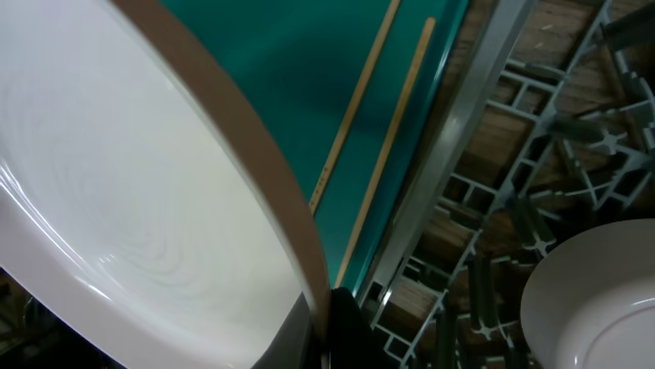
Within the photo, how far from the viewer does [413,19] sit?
23.1 cm

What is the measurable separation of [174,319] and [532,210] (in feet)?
0.63

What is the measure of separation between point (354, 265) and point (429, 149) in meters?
0.16

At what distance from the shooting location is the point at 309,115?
0.913ft

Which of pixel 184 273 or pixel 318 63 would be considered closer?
pixel 184 273

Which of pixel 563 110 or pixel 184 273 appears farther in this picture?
pixel 563 110

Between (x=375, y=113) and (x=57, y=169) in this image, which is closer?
(x=57, y=169)

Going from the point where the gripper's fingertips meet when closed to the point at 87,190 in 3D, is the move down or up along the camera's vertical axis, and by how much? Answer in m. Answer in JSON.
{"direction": "up", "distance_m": 0.032}

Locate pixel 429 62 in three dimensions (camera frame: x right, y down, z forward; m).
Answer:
(0.071, -0.082, 0.225)

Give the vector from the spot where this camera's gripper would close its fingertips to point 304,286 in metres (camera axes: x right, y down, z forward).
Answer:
(-0.004, -0.012, -0.022)

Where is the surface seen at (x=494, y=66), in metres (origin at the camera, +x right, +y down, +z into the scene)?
(0.070, -0.048, 0.136)

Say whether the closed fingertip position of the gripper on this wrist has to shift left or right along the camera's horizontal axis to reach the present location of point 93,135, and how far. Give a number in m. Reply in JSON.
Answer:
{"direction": "left", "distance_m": 0.074}

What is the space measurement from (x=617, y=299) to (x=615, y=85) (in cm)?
12.9

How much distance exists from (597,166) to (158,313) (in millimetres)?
256

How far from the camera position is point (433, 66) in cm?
22.2

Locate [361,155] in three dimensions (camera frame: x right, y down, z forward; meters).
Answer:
(0.030, -0.022, 0.266)

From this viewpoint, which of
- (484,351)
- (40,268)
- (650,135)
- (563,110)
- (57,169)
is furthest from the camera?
(484,351)

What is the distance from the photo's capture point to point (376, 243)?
264 millimetres

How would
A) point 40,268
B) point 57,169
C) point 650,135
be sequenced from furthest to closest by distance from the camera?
point 650,135 > point 40,268 > point 57,169

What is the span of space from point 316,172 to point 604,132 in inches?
7.69

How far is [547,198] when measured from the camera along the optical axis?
0.697 ft

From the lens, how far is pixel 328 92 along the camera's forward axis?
268 millimetres

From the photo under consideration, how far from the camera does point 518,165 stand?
212mm

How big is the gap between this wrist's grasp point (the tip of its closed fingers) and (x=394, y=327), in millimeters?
211

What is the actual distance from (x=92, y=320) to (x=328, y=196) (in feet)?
0.59

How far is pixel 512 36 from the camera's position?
0.440ft

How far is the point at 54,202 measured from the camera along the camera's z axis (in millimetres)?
136
